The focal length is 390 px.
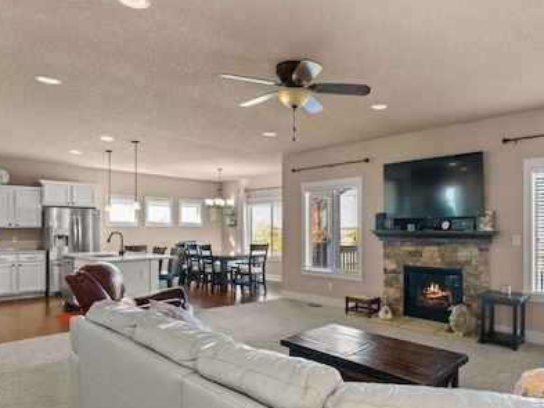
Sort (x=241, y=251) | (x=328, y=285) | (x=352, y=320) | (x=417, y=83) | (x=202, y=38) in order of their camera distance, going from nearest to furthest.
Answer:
(x=202, y=38) < (x=417, y=83) < (x=352, y=320) < (x=328, y=285) < (x=241, y=251)

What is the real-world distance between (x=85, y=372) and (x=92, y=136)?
4673mm

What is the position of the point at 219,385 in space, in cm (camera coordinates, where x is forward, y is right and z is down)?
(136, -18, 64)

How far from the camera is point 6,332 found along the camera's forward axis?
525 cm

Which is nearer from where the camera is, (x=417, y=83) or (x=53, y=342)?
(x=417, y=83)

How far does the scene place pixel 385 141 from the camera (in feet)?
19.2

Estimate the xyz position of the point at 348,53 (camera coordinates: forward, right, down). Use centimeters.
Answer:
(311, 61, -117)

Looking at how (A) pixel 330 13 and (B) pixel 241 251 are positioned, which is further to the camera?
(B) pixel 241 251

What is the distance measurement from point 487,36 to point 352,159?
363cm

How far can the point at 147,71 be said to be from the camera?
368 cm

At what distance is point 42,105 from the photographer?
4857 millimetres

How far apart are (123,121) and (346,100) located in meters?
2.90

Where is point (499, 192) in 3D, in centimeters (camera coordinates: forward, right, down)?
(452, 280, -14)

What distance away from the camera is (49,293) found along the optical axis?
8.14m

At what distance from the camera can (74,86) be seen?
4163 mm

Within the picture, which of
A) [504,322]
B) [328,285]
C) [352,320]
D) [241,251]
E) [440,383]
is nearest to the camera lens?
[440,383]

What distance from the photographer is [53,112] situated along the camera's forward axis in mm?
5115

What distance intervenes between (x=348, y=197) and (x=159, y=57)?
388 centimetres

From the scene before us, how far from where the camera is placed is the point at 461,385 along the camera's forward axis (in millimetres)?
3044

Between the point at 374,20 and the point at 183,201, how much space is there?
890 cm

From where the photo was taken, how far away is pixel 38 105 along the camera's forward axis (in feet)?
16.0

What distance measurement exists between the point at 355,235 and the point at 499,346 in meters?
2.82

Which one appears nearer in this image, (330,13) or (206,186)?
(330,13)
